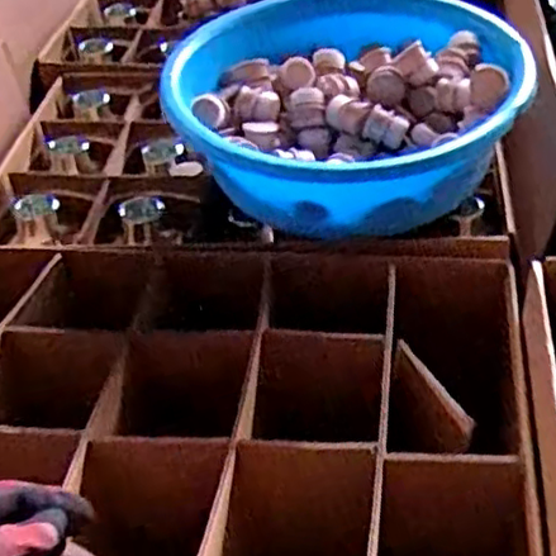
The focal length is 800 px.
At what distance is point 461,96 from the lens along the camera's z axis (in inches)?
31.81

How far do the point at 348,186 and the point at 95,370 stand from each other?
0.938 ft

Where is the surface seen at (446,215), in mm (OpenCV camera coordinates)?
(180, -66, 841)

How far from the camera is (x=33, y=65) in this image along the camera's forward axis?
3.716ft

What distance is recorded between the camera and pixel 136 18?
123.5 cm

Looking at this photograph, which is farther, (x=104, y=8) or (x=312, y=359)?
(x=104, y=8)

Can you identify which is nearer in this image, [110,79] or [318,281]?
[318,281]

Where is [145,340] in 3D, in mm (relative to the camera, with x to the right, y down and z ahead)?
(-120, 55, 763)

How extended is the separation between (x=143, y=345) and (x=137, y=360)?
0.015 m

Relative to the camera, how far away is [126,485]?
2.195ft

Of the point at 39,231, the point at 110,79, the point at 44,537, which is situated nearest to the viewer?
the point at 44,537

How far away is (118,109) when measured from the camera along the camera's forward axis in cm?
110.3

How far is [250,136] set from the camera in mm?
833

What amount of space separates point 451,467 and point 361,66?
48.5cm

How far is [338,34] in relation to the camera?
0.984m

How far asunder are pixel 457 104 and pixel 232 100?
247 millimetres

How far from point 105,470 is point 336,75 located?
47.0 centimetres

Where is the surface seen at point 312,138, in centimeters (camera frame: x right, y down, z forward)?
(3.7, -15.1, 86.0)

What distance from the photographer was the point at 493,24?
89.6 cm

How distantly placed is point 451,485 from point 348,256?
0.264 meters

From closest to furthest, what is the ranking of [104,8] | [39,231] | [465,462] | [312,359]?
[465,462] → [312,359] → [39,231] → [104,8]

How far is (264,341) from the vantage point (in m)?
0.744

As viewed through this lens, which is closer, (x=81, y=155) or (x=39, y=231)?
(x=39, y=231)
